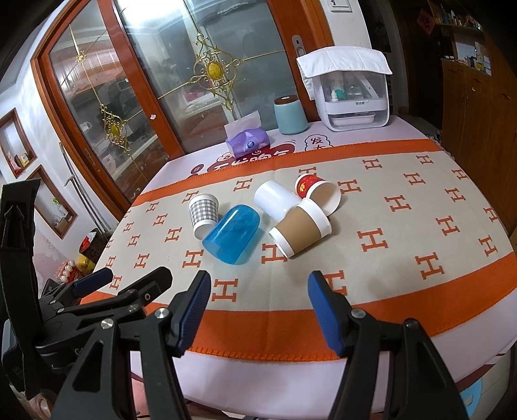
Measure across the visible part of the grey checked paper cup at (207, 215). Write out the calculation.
True size ~ 5.9 cm
Opposite edges: (190, 218), (218, 214)
Apparent size = sqrt((218 - 190)**2 + (218 - 214)**2) = 28 px
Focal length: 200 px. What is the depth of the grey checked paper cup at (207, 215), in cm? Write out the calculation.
Depth = focal length * true size / apparent size = 200 * 5.9 / 28 = 42.1 cm
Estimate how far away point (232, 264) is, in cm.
34.7
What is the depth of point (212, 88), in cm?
67.5
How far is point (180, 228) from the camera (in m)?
0.475
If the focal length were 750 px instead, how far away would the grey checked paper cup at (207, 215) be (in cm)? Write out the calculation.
Depth = focal length * true size / apparent size = 750 * 5.9 / 28 = 158.0 cm
